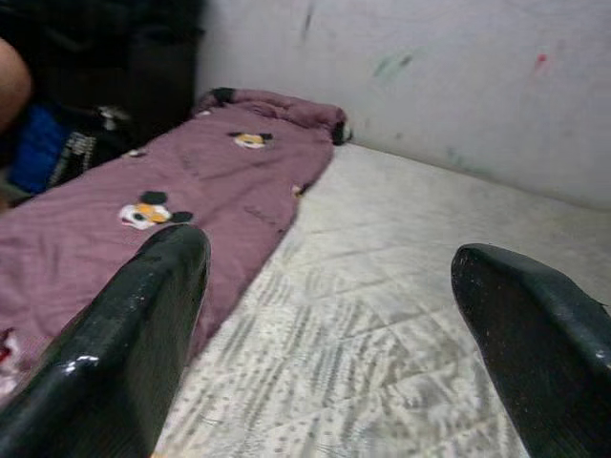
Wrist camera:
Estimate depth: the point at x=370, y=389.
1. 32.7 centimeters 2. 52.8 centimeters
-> 2.
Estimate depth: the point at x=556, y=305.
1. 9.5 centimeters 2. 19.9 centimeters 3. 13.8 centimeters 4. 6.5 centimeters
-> 4.
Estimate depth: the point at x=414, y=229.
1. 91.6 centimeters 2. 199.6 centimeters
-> 1.
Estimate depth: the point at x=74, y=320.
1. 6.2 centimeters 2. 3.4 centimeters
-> 1.
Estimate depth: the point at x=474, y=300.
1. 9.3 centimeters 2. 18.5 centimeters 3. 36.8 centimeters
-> 1.
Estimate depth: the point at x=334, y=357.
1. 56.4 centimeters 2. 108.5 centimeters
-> 1.
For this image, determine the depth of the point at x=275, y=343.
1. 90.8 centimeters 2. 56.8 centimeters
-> 2.
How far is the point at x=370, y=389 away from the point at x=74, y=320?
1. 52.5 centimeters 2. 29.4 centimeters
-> 1.
